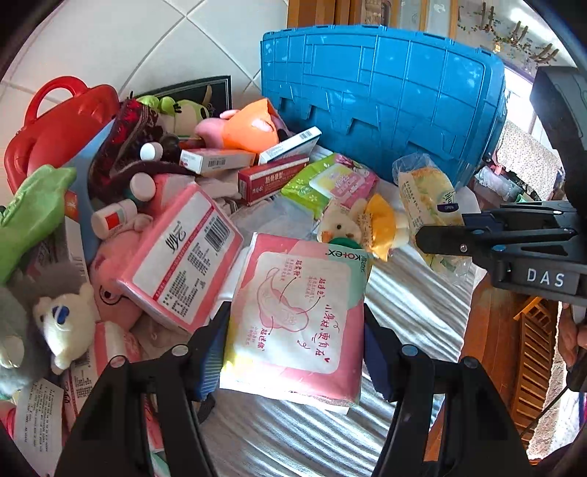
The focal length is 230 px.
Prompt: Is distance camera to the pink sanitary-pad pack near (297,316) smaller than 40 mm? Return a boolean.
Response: false

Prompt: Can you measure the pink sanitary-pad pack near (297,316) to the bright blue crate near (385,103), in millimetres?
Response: around 348 mm

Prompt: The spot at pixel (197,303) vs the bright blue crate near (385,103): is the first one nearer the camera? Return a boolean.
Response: true

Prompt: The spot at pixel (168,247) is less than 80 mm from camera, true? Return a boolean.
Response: false

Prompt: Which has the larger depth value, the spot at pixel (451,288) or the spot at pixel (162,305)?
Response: the spot at pixel (451,288)

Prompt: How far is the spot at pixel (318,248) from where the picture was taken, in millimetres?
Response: around 126 mm

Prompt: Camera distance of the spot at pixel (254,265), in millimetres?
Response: around 123 mm

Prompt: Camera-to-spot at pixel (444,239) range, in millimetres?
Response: around 114 mm

